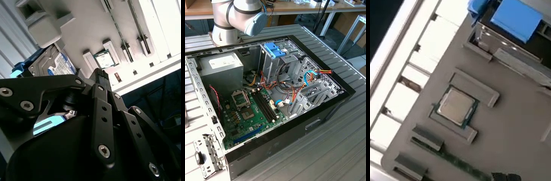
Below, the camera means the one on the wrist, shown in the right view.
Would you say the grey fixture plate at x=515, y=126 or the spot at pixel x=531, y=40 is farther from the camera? the grey fixture plate at x=515, y=126
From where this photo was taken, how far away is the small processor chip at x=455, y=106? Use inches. 12.9 in
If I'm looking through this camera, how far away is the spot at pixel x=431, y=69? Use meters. 0.343 m
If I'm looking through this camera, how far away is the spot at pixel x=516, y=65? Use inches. 10.7 in
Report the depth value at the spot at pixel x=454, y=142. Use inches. 13.4 in
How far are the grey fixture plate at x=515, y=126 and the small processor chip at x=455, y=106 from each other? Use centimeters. 7.1 cm
